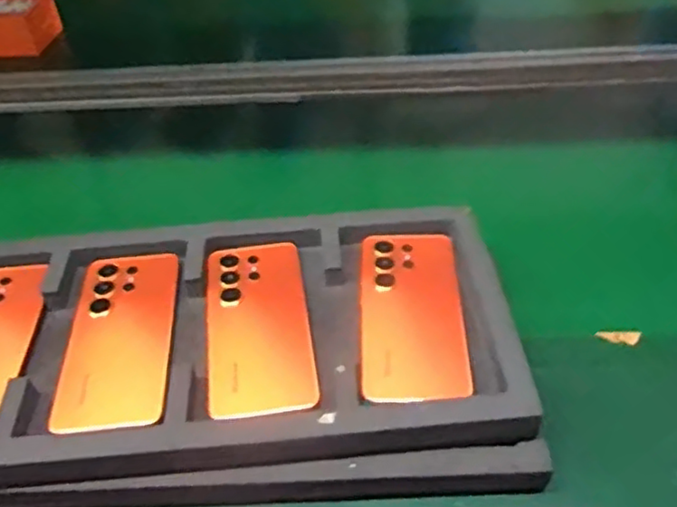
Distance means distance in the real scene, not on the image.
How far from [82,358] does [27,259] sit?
12.3cm

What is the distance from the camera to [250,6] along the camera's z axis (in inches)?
49.30

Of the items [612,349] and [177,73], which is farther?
[177,73]

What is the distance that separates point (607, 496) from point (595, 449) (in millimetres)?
35

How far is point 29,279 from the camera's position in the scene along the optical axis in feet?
1.817

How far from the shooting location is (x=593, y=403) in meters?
0.514

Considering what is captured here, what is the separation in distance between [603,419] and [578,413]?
0.018 metres

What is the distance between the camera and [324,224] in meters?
0.581

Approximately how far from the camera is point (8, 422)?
0.444 m

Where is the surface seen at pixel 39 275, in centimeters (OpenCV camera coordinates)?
(-25.1, 1.9, 55.7)

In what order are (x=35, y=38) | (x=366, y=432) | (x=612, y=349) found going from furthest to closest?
(x=35, y=38) > (x=612, y=349) > (x=366, y=432)

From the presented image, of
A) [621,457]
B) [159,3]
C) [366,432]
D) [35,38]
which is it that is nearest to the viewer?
[366,432]

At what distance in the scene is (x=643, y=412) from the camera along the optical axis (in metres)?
0.503

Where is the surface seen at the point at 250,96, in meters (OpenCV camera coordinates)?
(-0.118, -0.210, 0.890)

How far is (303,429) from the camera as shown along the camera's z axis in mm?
436

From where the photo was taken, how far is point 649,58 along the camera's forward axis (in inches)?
35.60

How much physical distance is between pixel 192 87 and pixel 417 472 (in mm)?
636

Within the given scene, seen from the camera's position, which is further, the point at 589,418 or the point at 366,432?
the point at 589,418

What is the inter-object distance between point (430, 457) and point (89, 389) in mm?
246

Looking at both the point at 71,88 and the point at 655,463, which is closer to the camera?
the point at 655,463

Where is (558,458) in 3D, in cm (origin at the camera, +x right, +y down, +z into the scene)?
(16.3, 15.2, 49.1)

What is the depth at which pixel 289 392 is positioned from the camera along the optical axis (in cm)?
46.7

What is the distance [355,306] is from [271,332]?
0.233 ft
